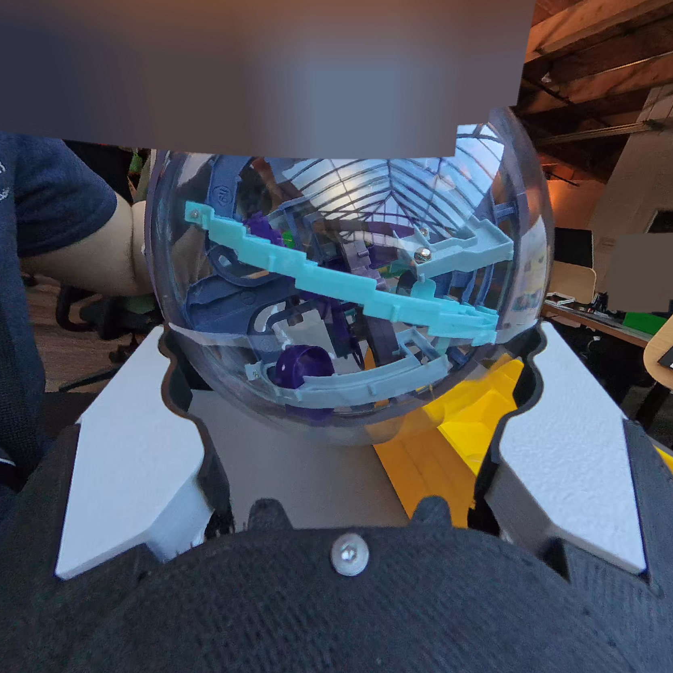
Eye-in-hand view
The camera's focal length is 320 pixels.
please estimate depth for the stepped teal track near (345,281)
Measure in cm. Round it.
9cm
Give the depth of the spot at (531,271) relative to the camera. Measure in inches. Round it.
4in
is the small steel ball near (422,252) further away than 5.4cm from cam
Yes
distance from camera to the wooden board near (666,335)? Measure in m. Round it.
0.41m
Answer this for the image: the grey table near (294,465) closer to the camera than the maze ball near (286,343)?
No
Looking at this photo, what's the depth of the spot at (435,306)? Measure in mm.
93mm
